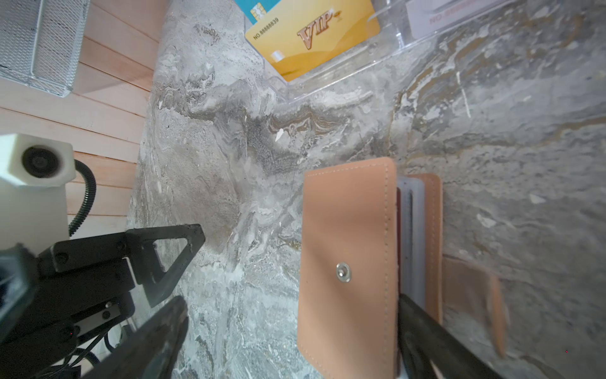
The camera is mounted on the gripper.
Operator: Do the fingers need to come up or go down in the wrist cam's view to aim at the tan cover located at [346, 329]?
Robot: Down
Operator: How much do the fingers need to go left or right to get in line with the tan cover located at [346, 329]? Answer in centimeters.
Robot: Right by 3 centimetres
